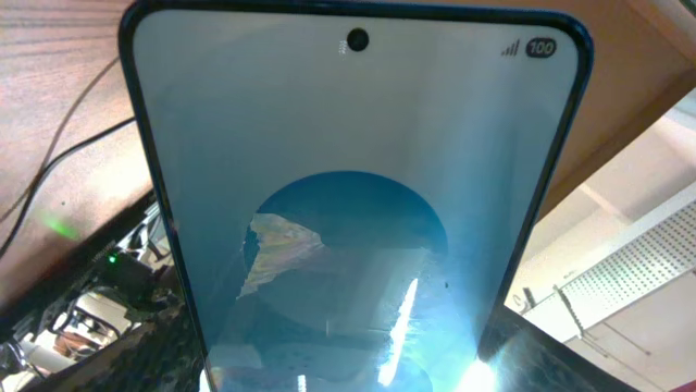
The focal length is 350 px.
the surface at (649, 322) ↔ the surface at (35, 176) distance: 346 cm
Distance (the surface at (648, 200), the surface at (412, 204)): 335 cm
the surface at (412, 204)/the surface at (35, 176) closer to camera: The surface at (412, 204)
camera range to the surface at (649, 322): 255 cm
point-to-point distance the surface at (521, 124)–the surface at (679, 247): 334 cm
